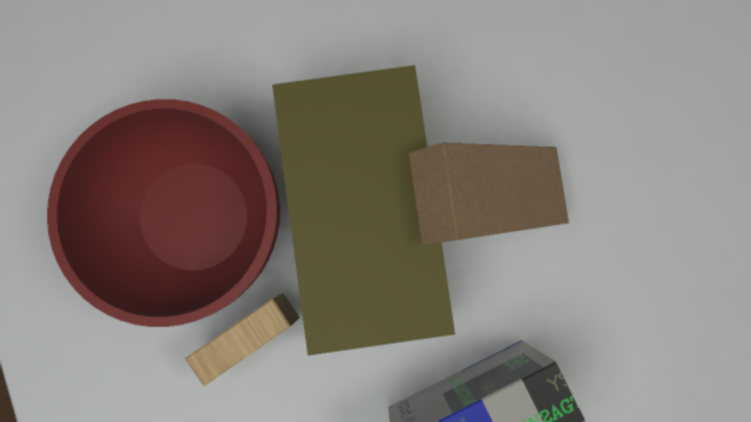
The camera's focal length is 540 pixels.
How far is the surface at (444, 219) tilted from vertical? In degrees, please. 42
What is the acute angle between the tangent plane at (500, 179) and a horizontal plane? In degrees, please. 42
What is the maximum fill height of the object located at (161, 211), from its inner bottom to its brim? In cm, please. 4
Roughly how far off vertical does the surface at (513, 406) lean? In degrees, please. 90
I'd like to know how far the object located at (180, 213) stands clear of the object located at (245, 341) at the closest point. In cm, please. 1
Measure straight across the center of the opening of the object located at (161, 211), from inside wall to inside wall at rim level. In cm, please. 10
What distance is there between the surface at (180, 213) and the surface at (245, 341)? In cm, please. 8
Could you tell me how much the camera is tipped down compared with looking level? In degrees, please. 86
